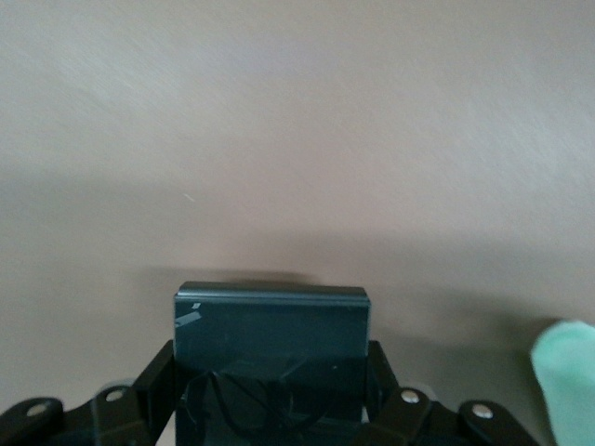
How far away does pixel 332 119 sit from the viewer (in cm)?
16.5

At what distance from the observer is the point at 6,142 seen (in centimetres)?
16.3

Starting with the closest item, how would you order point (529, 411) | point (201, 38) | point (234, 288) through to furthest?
point (234, 288) → point (201, 38) → point (529, 411)

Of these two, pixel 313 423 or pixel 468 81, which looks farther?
pixel 468 81

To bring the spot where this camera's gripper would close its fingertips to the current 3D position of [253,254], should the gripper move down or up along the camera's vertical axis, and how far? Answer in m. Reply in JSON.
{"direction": "up", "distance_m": 0.045}

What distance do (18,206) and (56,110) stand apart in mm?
49

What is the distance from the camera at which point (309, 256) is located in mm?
174

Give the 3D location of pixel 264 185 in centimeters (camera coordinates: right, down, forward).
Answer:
(-1.7, -1.8, 16.8)

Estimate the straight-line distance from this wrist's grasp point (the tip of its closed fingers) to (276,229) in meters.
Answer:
0.058

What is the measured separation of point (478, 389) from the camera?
0.614ft

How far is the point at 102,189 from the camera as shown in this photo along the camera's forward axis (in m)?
0.167

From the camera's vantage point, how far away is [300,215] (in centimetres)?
17.1

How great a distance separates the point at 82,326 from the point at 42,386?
0.039 metres

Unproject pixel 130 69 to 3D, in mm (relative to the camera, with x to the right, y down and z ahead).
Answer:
(-75, -69, 159)

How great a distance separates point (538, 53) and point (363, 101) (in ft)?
0.270

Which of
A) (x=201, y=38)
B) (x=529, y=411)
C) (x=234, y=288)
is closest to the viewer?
(x=234, y=288)

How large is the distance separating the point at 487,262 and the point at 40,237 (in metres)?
0.217

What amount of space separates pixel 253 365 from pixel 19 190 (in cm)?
13.6

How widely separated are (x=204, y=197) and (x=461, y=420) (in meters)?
0.132

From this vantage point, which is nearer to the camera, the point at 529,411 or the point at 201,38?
the point at 201,38

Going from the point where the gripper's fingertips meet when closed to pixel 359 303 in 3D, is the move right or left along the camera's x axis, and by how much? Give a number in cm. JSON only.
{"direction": "right", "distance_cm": 3.3}

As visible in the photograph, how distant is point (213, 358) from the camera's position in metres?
0.133

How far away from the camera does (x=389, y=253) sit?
17.5 cm

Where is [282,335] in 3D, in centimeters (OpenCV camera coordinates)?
(-0.7, 4.1, 13.3)

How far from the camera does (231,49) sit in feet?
0.521

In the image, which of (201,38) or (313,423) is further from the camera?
(201,38)

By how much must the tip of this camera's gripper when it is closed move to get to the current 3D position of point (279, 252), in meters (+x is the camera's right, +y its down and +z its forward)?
(0.001, -0.046, 0.010)
